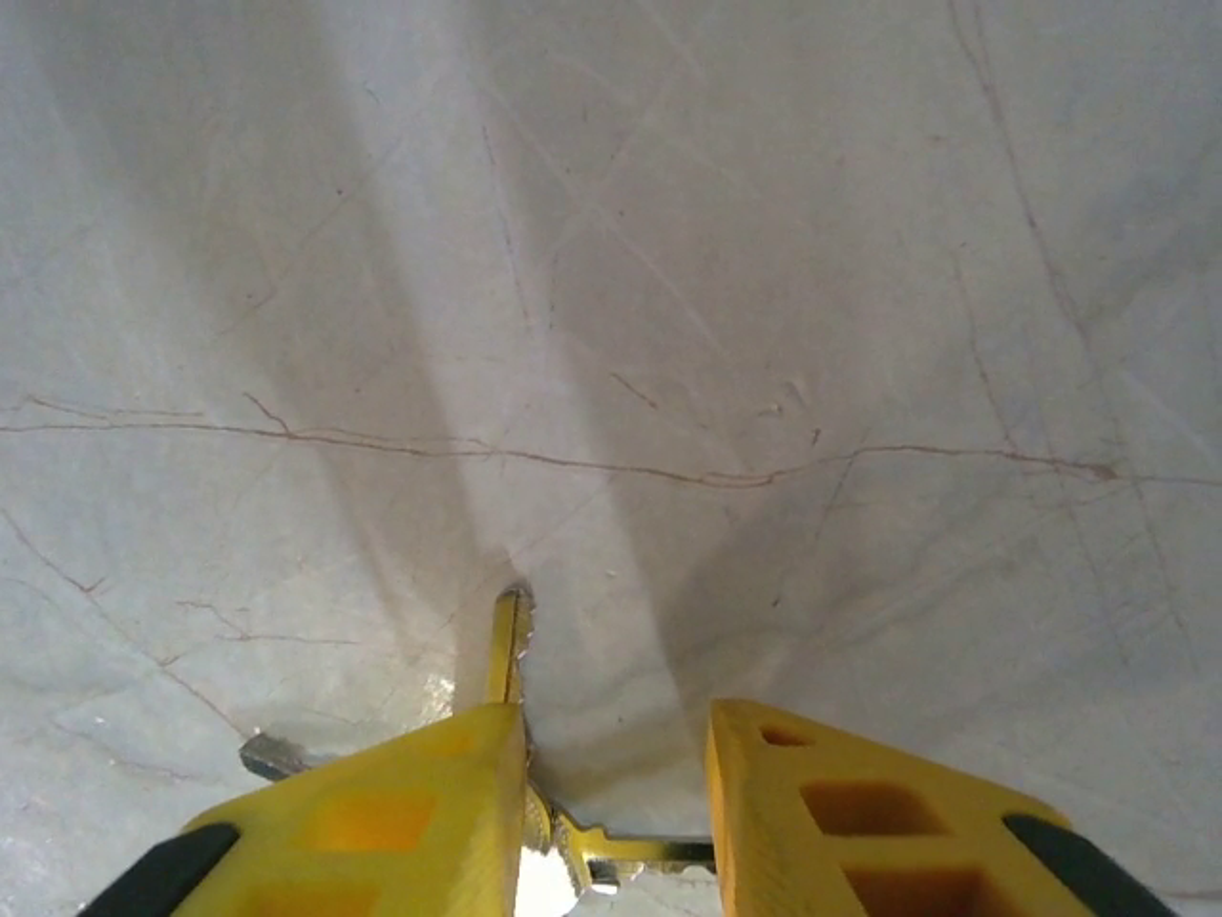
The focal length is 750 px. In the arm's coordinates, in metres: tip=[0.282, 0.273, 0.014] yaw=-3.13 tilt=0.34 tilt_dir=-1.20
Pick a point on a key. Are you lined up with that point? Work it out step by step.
Key: at (506, 640)
Spot straight below the gripper: (617, 731)
Offset right in the picture ~ -0.014 m
Offset up in the picture ~ 0.012 m
Picture right, in the arm's axes = (cos(yaw), sin(yaw)) = (cos(-3.13), sin(-3.13)) = (-1.000, -0.012)
Picture up, in the arm's axes = (-sin(yaw), cos(yaw)) = (0.012, -1.000)
Move = offset right * picture right + offset up * picture up = -0.014 * (-1.000, -0.012) + 0.012 * (0.012, -1.000) = (0.014, -0.012) m
Target = tip + move = (0.282, 0.273) + (0.014, -0.012) = (0.296, 0.261) m
Distance to move = sqrt(0.014**2 + (-0.012)**2) = 0.018 m
Lined up (within 0.02 m)? 0.018 < 0.02, so yes
